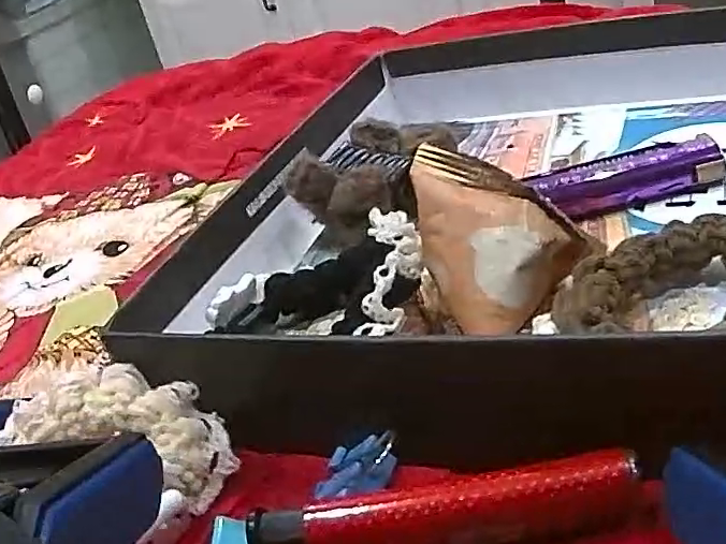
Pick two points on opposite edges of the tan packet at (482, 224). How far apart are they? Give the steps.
True span ≈ 3.6 cm
Edge pixels: (433, 280), (520, 183)
Span in pixels = √((520 - 433)² + (280 - 183)²) = 130 px
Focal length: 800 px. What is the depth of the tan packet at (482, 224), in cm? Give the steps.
Depth = focal length × true span / span in pixels = 800 × 3.6 / 130 = 22.2 cm
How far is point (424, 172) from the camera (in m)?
0.224
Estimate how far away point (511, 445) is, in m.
0.178
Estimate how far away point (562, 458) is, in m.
0.174
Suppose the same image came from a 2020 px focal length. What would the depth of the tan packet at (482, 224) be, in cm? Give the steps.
Depth = focal length × true span / span in pixels = 2020 × 3.6 / 130 = 55.9 cm
